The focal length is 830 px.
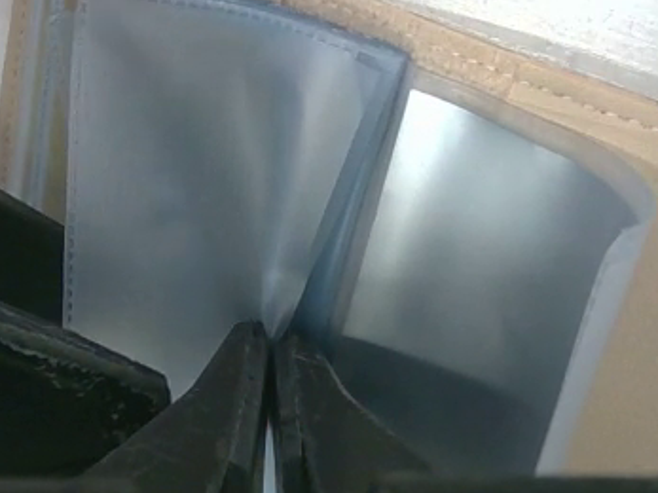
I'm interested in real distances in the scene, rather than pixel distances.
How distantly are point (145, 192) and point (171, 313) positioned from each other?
23 mm

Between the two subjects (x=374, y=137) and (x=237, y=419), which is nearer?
(x=237, y=419)

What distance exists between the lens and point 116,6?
0.485 ft

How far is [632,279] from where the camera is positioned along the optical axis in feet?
0.39

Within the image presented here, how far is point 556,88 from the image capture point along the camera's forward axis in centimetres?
11.7

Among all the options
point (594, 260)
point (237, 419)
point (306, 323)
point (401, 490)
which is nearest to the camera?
point (401, 490)

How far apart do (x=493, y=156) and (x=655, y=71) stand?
2.5cm

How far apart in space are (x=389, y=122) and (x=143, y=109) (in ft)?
0.16

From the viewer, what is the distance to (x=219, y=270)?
0.491ft

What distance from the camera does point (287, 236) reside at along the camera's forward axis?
14.3 centimetres

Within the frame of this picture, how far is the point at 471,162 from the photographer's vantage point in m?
0.13

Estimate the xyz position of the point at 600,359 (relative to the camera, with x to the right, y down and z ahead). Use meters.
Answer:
(0.040, 0.017, 0.124)

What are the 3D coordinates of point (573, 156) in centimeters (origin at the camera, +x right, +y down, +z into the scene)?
(3.5, -1.3, 11.9)

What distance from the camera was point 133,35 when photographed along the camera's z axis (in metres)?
0.15

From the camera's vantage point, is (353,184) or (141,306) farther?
(141,306)

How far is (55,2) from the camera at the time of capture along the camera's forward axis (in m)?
0.16

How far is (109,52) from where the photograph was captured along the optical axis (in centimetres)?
15.0

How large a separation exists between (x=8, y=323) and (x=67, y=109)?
0.07m

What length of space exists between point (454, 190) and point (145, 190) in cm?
5.8

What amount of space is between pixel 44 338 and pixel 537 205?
0.07 m

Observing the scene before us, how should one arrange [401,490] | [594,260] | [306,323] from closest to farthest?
[401,490] → [594,260] → [306,323]

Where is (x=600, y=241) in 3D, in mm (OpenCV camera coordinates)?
(39, -1, 120)

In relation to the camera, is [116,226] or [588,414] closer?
[588,414]
